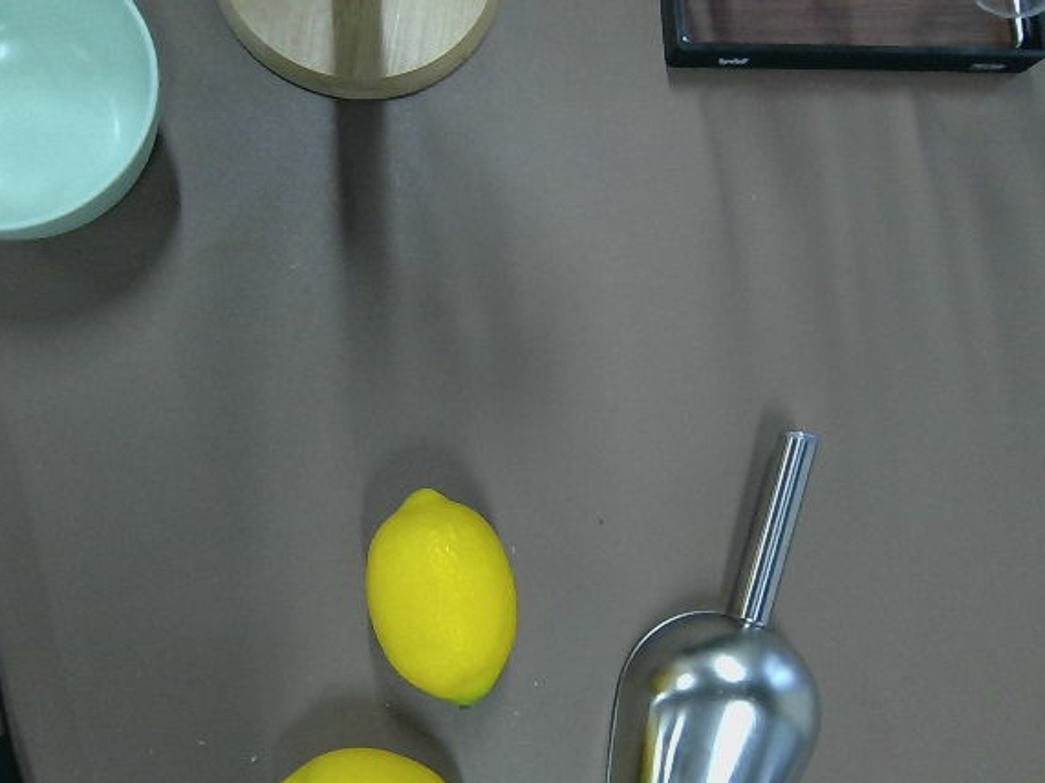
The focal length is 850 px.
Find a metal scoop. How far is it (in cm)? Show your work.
Location: (712, 732)
Edge pixels: (636, 648), (802, 663)
Apparent size = √((802 − 636)² + (663 − 648)²) = 167 px
Real size ≈ 7.6 cm
Depth = focal length × real size ÷ apparent size = 850 × 7.6 ÷ 167 = 38.7 cm
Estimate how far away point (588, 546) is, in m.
0.413
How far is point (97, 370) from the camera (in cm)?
40.1
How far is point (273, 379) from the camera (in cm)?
40.9
